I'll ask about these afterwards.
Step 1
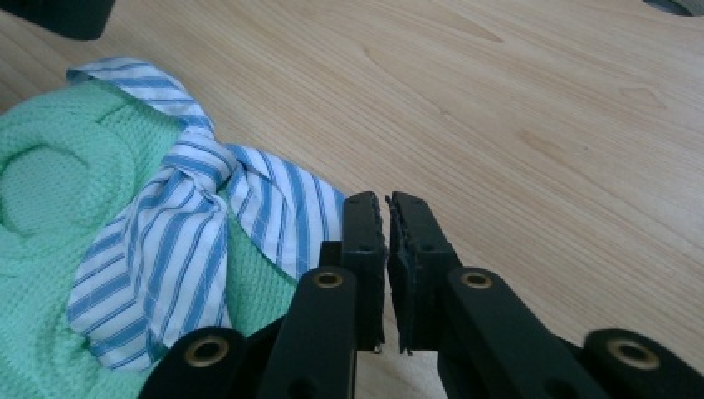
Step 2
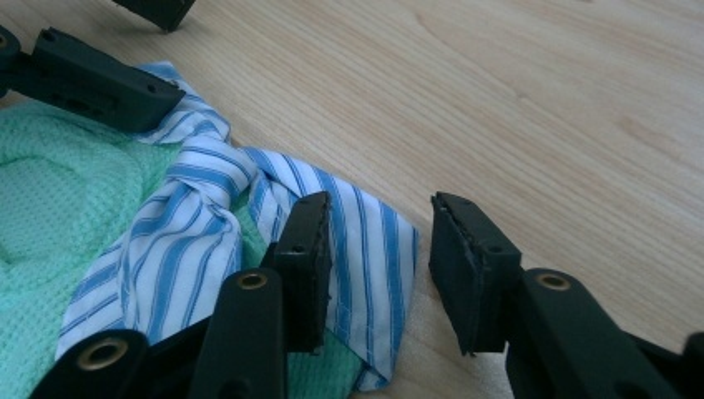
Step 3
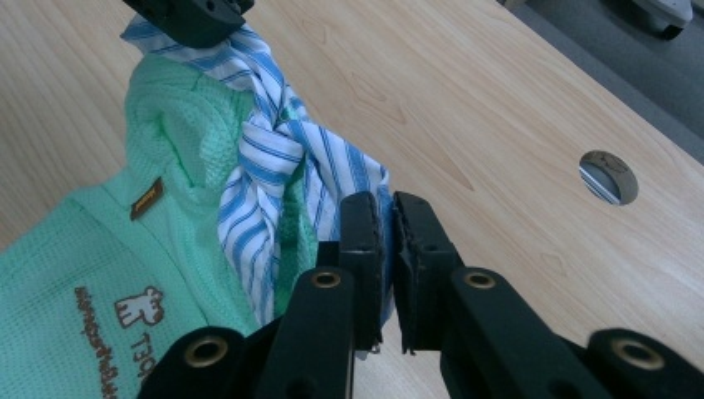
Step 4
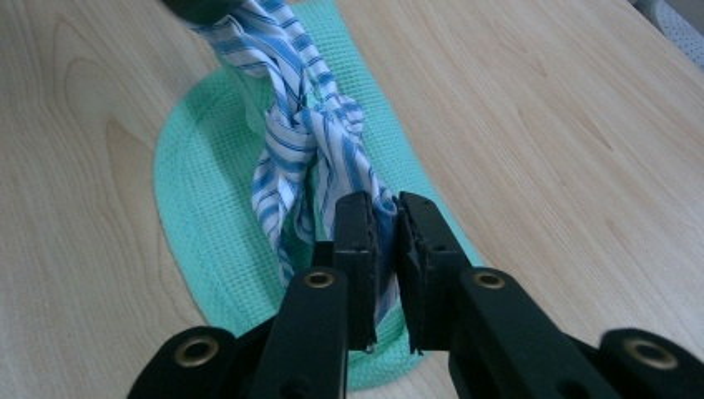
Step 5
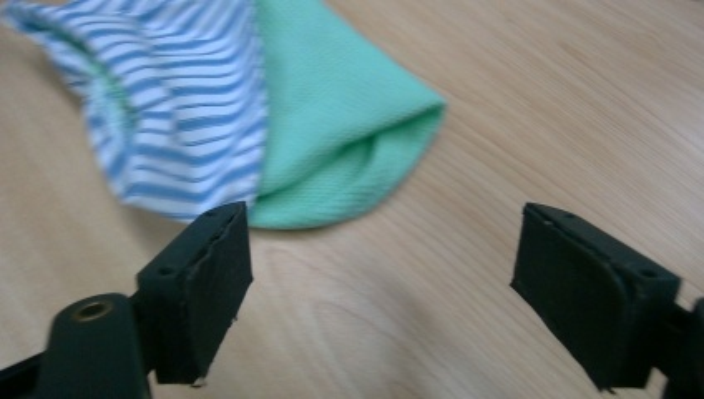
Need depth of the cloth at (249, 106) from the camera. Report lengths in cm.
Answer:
15.9
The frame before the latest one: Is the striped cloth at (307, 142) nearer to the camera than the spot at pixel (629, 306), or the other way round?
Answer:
striped cloth at (307, 142)
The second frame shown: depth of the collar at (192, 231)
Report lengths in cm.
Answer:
9.4
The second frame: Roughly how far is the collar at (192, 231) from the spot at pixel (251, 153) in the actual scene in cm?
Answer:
4.1
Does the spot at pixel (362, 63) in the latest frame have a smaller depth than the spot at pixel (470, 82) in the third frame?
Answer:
Yes.
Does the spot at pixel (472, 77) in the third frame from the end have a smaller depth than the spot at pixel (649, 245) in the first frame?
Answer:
No.
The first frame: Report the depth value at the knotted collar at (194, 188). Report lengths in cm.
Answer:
13.2
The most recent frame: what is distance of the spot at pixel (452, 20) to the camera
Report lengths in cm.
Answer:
22.7
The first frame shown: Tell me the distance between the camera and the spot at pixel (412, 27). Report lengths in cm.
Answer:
20.1
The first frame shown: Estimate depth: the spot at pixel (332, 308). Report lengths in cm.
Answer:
6.1
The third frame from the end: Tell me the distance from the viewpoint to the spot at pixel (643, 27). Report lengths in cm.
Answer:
128.3
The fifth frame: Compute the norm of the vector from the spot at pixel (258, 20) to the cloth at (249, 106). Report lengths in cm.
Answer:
5.3
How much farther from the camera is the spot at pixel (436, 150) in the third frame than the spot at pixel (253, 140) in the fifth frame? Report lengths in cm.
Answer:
11.7
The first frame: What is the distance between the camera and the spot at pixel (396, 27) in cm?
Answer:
20.1
